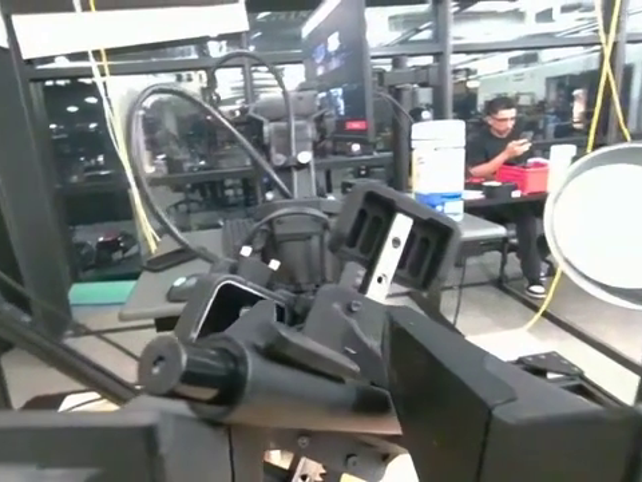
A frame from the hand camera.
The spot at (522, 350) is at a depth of 700 mm.
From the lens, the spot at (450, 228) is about 239 mm away.
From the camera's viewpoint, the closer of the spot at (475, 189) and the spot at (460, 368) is the spot at (460, 368).
